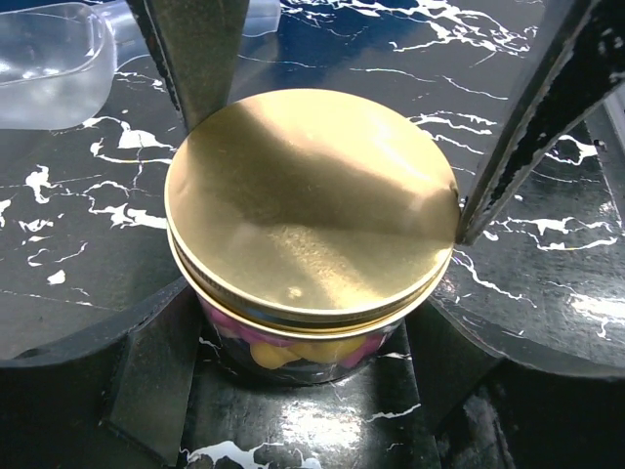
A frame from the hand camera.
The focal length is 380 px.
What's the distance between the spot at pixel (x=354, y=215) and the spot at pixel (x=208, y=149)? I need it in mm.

46mm

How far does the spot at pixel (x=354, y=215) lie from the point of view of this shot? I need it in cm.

9.8cm

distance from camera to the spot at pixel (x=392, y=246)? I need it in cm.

9.4cm

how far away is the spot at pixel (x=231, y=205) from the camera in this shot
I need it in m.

0.097m

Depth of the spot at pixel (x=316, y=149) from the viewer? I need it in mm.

111mm

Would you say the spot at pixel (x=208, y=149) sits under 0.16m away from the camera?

Yes

